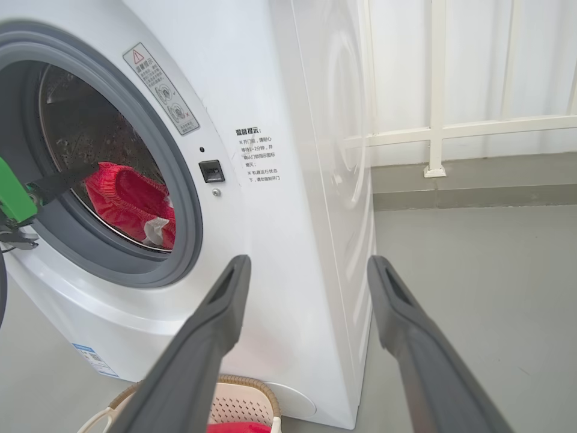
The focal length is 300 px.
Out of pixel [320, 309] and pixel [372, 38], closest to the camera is pixel [320, 309].
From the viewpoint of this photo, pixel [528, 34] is 30.9 inches away.
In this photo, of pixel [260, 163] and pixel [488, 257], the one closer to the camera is pixel [260, 163].
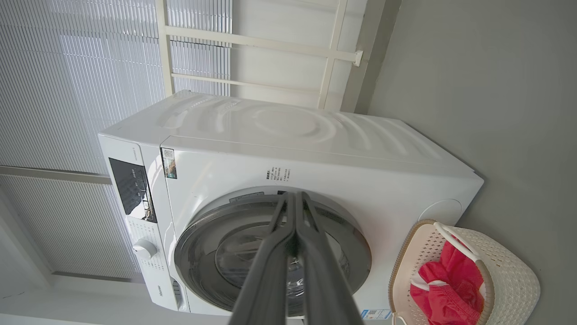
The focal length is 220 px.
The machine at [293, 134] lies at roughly 20.7 inches from the camera.
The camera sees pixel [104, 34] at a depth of 42.5 inches.
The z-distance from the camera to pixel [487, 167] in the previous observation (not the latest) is 38.2 inches.
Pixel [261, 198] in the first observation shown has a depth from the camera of 10.1 inches.
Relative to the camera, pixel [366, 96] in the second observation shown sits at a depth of 41.7 inches.
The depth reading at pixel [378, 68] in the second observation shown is 39.5 inches.
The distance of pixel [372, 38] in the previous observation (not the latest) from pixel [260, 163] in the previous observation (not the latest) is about 34.5 inches.
